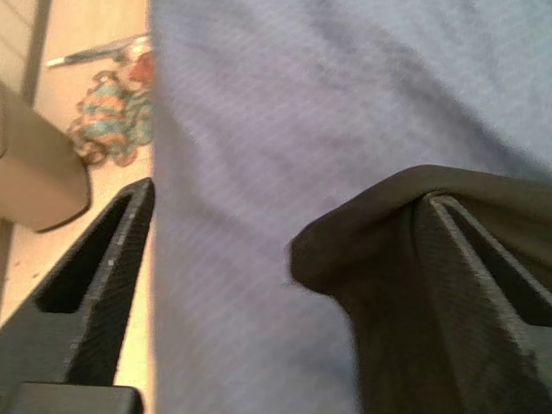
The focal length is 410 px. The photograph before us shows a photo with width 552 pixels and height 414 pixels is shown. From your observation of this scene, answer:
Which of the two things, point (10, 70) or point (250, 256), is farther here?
point (10, 70)

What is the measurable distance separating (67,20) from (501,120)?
4.571 feet

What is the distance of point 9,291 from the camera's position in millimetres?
985

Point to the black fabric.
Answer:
[369, 240]

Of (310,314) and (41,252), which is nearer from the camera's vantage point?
(310,314)

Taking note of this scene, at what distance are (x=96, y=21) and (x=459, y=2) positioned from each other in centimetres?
124.5

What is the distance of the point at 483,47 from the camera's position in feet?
0.768

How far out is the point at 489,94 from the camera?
0.225 m

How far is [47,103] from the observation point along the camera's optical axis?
44.63 inches

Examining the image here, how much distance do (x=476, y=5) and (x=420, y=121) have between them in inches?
3.08

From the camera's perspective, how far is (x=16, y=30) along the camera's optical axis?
118.4 cm

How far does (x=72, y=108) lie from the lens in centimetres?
110.3

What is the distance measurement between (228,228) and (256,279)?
3.5 centimetres

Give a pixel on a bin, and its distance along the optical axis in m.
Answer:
(1, 158), 0.784 m

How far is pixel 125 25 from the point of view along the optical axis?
118.0 centimetres

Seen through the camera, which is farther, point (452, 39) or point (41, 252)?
point (41, 252)

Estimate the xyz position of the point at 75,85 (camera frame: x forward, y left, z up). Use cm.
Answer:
(113.4, 57.2, 34.6)

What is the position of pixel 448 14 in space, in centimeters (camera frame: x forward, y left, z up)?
(24.6, -10.0, 11.2)

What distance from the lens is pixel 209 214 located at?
24.7 centimetres
